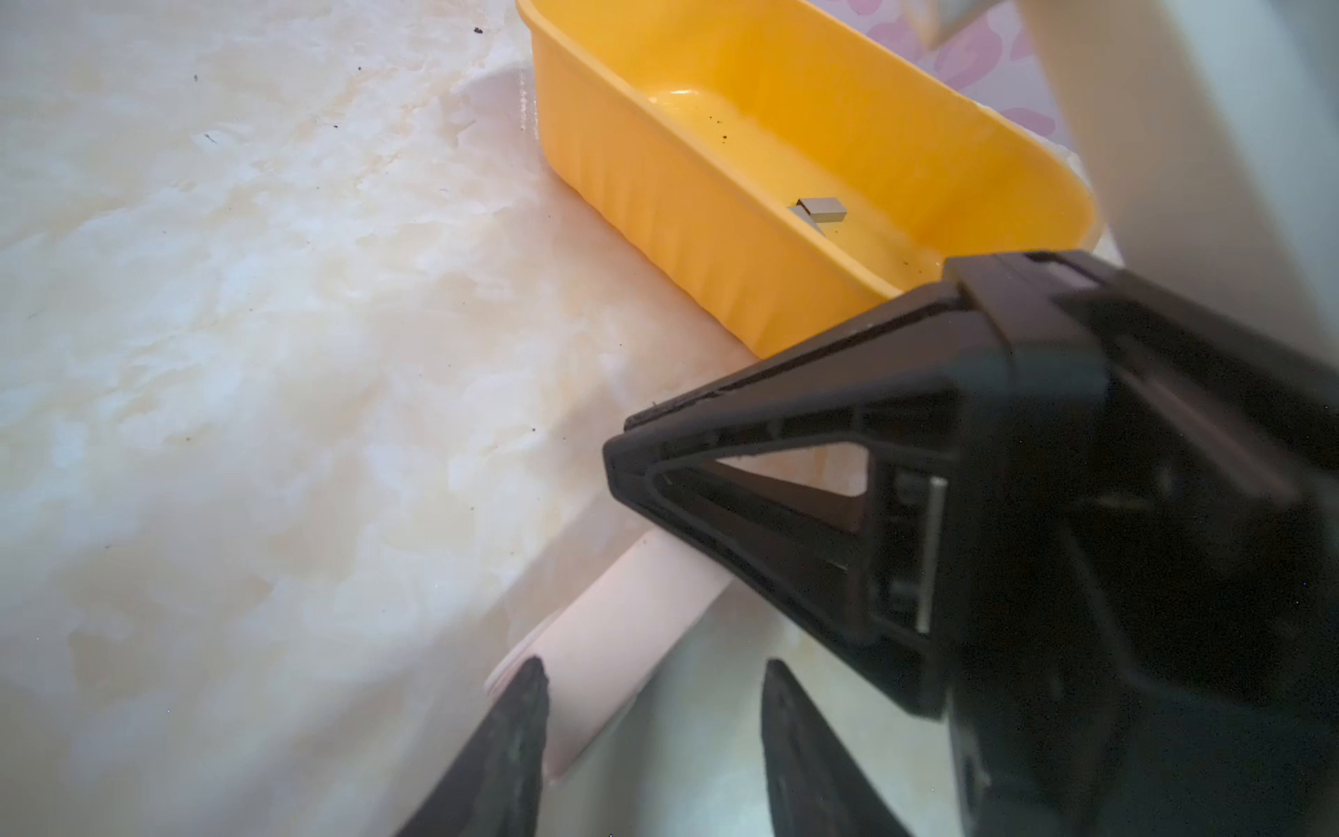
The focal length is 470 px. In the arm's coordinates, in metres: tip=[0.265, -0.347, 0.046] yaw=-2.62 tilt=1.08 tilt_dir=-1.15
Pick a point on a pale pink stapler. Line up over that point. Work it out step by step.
Pale pink stapler: pixel (623, 630)
Going straight down, the gripper lands at: (637, 694)
Gap right in the picture ≈ -0.003 m
Gap up in the picture ≈ 0.012 m
Picture right, in the arm's axes = (cos(yaw), sin(yaw)) = (cos(-2.62), sin(-2.62)) = (-0.867, -0.498)
Picture up, in the arm's axes = (-sin(yaw), cos(yaw)) = (0.498, -0.867)
Move = gap right · picture right + gap up · picture up = -0.003 · (-0.867, -0.498) + 0.012 · (0.498, -0.867) = (0.009, -0.009) m
Goal = tip + move = (0.265, -0.347) + (0.009, -0.009) = (0.274, -0.356) m
Length of the move = √(0.009² + (-0.009)²) = 0.013 m
Lined up before the move (within 0.02 m)? 0.013 < 0.02, so yes
